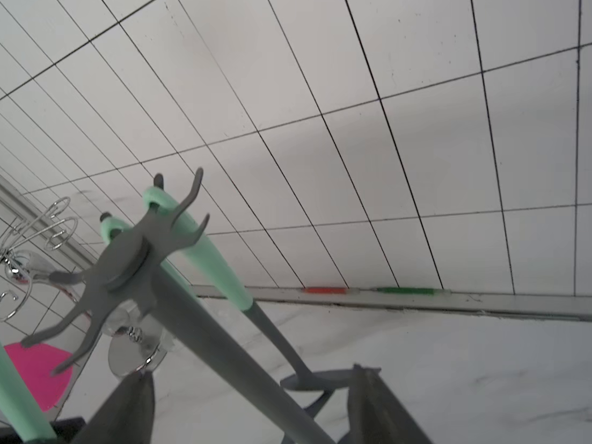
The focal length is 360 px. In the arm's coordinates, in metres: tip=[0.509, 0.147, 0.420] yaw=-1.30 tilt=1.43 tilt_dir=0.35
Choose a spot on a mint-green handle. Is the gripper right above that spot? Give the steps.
Mint-green handle: pixel (31, 424)
Spot straight below the gripper: below the picture
Gap right in the picture ≈ -0.169 m
Gap up in the picture ≈ 0.043 m
Picture right, in the arm's axes = (cos(yaw), sin(yaw)) = (cos(-1.30), sin(-1.30)) = (0.267, -0.964)
Picture up, in the arm's axes = (-sin(yaw), cos(yaw)) = (0.964, 0.267)
Move = gap right × picture right + gap up × picture up = -0.169 × (0.267, -0.964) + 0.043 × (0.964, 0.267) = (-0.004, 0.174) m
Goal = tip + move = (0.509, 0.147) + (-0.004, 0.174) = (0.505, 0.321) m
Length of the move = √((-0.004)² + 0.174²) = 0.174 m
Lined up (within 0.02 m)? 0.174 ≥ 0.02, so no
